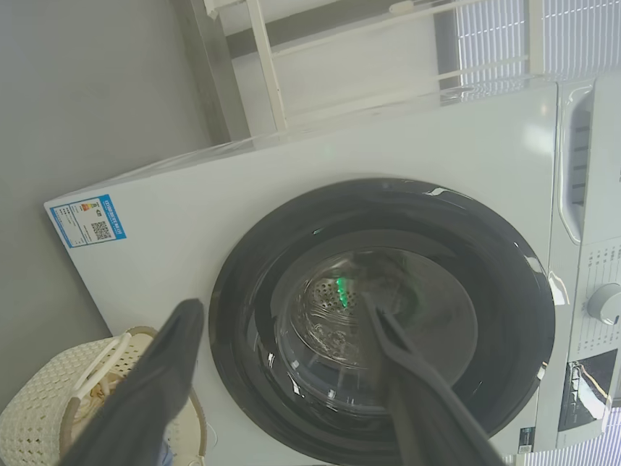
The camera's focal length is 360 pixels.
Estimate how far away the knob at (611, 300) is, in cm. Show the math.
Physical span ≈ 5.4 cm
Edge pixels: (601, 321), (620, 285)
Span in the image = sqrt((620 - 601)^2 + (321 - 285)^2) = 41 px
Depth = focal length * physical span / span in the image = 360 * 5.4 / 41 = 47.4 cm
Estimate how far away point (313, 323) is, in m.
0.60
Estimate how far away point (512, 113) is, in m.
0.40
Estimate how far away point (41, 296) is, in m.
0.53
